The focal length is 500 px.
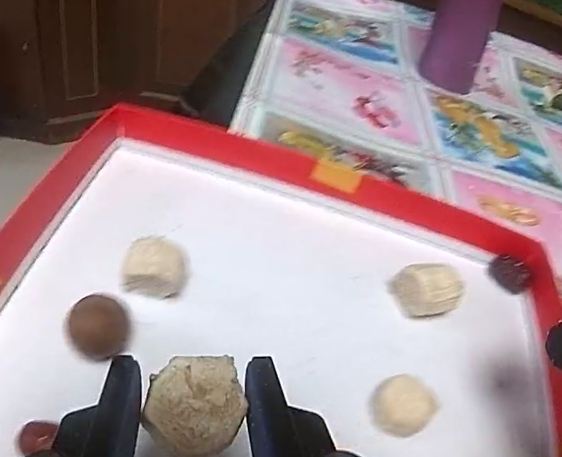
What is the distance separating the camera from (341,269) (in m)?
0.244

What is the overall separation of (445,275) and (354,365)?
6.3 cm

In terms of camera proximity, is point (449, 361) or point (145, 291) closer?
point (145, 291)

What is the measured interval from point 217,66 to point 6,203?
1.138 meters

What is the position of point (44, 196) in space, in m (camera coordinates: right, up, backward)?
(-0.104, 0.015, -0.201)

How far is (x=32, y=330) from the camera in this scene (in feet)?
0.574

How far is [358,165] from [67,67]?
134.0 cm

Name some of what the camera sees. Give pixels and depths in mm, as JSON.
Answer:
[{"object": "rough beige ball", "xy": [196, 406], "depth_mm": 109}, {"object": "red-rimmed white tray", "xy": [38, 222], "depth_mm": 198}, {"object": "brown ball", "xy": [99, 328], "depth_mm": 164}]

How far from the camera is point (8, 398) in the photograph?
0.498ft

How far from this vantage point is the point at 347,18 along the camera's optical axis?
0.565 metres

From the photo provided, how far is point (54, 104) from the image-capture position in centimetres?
142.5

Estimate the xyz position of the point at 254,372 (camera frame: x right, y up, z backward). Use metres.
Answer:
(-0.006, -0.034, -0.114)

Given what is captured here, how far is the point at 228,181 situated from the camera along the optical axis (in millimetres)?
272

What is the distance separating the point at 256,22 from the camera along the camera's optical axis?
0.501 meters

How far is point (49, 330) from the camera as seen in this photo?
177 mm

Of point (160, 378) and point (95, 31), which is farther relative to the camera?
point (95, 31)

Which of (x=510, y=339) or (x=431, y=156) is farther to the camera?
(x=431, y=156)

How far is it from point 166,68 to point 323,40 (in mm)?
1095
